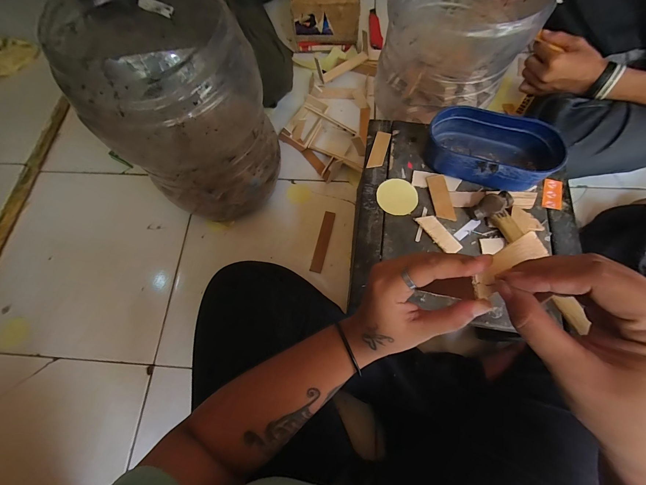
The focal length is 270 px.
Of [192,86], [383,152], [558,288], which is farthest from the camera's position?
[383,152]

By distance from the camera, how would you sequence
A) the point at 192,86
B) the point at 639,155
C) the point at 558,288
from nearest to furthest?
the point at 558,288 < the point at 192,86 < the point at 639,155

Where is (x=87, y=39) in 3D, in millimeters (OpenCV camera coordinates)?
(-336, -290, 389)

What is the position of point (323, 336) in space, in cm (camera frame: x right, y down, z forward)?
(0.1, 9.1, 26.4)

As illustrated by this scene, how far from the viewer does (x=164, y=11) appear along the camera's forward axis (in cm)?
41.3

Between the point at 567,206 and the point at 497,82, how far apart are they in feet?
0.99

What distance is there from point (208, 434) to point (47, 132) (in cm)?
80.7

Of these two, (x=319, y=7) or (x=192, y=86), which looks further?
(x=319, y=7)

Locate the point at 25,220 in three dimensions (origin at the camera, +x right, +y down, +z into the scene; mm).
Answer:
(-652, -49, 598)

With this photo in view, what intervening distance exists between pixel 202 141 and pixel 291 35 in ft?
2.03

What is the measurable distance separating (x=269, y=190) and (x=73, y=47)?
0.33 m

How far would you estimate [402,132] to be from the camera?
1.316 ft

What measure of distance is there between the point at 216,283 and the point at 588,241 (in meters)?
0.66

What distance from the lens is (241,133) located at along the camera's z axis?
384 millimetres

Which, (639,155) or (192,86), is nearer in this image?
(192,86)

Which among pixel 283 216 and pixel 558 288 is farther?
pixel 283 216

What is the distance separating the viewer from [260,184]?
19.67 inches

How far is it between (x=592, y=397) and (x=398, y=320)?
0.352 feet

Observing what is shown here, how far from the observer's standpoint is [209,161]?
1.285 feet

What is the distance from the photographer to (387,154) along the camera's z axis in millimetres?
390

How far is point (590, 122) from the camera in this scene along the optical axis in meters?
0.47

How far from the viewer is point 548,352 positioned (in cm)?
14.8

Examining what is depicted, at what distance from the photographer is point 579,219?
1.807ft
